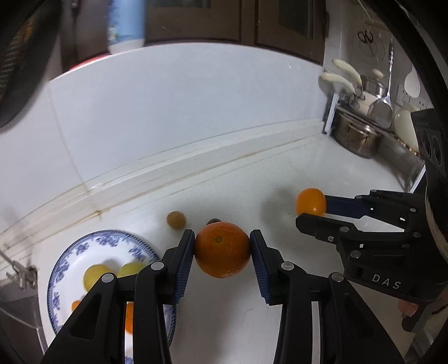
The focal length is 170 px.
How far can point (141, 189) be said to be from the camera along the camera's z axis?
0.289 m

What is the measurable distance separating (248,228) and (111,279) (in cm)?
20.9

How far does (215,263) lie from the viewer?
3.96 inches

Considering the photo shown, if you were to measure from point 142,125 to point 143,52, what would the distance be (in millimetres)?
118

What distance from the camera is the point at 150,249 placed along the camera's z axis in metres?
0.204

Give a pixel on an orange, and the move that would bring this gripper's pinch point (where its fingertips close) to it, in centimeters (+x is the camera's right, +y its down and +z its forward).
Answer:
[222,252], offset (0.0, 0.4, -3.0)

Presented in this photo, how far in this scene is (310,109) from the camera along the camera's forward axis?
1.457 feet

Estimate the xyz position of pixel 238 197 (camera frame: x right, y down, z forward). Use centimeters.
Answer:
(2.8, 1.3, 29.6)

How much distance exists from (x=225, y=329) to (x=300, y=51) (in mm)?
660

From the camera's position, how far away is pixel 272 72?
29.8 centimetres

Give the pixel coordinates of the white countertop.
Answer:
[294, 174]

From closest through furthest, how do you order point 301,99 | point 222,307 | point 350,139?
1. point 222,307
2. point 301,99
3. point 350,139

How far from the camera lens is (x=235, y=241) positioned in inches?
4.14

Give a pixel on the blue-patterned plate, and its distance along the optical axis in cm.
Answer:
[84, 246], 19.4 cm

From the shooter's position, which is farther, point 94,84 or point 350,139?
point 350,139

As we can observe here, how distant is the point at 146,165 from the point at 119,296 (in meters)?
0.255

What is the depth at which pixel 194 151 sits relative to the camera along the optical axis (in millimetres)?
319

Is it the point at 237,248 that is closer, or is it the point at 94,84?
the point at 237,248

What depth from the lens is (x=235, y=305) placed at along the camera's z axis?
6.57 inches

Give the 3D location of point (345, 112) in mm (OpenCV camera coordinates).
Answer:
(408, -256, 419)
